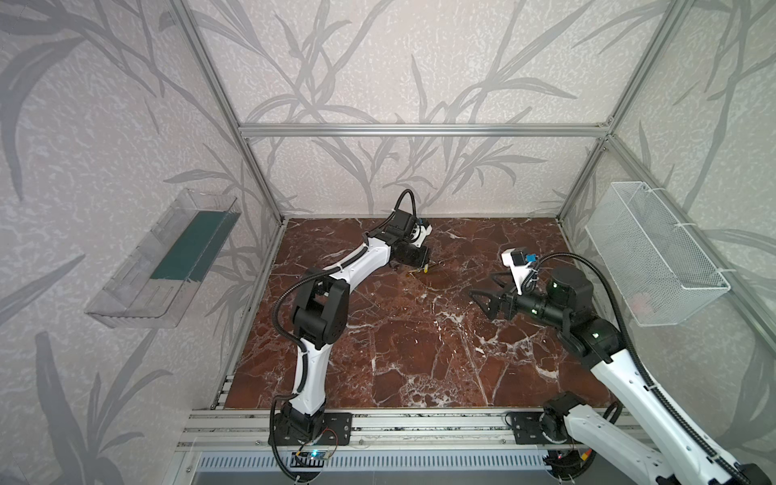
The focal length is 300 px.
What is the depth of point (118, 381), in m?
0.589
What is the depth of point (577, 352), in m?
0.511
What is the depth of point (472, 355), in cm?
87.6
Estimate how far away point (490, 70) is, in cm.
86.0
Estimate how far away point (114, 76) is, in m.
0.585
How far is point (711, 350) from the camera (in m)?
0.672
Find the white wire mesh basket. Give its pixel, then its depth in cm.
(660, 283), 78.4 cm
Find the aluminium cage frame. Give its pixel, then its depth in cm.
(766, 321), 55.0 cm
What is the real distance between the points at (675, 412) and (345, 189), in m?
1.085
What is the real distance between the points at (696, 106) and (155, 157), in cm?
126.8
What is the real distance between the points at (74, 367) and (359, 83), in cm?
89.2
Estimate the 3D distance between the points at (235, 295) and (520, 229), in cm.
107.8
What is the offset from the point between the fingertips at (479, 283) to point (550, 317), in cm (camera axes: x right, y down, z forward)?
11.0, 5.0, -11.9
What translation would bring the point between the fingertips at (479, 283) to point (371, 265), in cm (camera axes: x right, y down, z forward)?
-25.0, -4.7, -4.4
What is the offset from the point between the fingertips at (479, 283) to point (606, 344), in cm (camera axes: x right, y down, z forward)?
16.5, 7.4, -20.0
